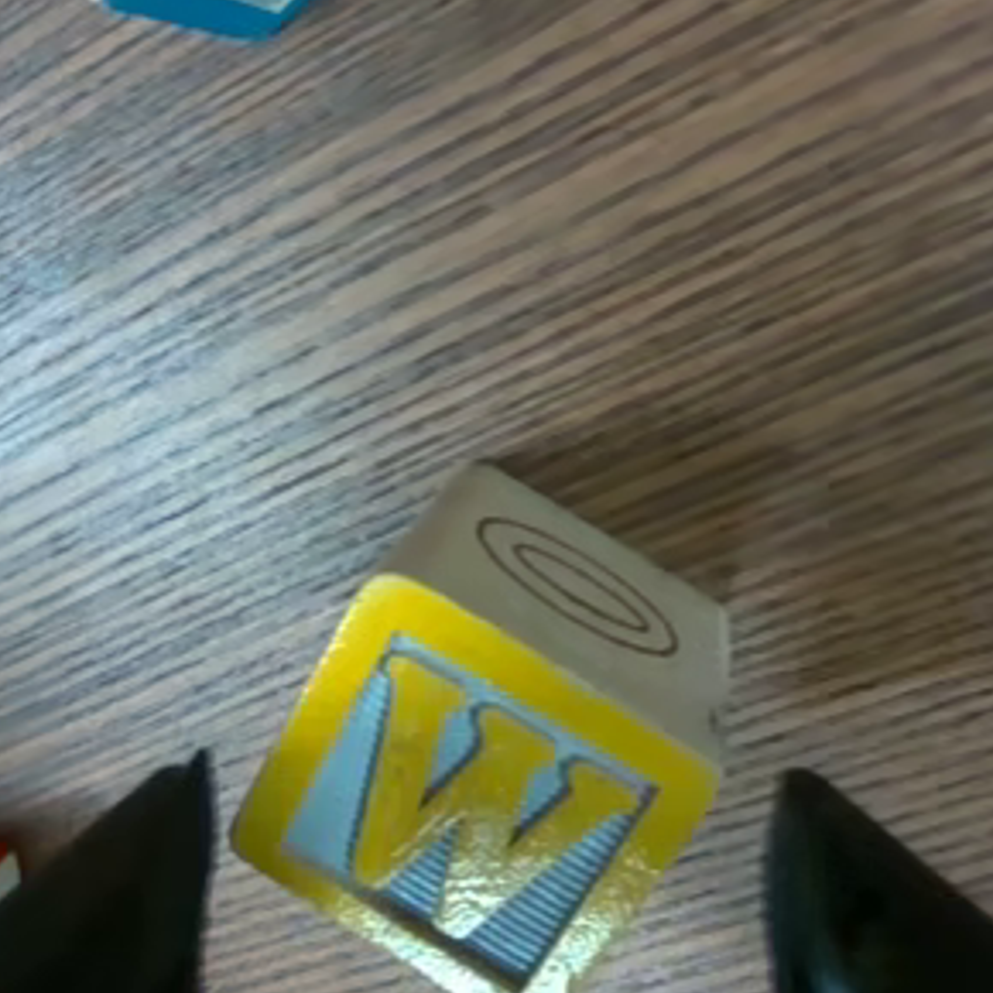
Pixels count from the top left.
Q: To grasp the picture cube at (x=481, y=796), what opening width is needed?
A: 3.0 centimetres
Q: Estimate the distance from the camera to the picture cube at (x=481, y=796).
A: 8.4 centimetres
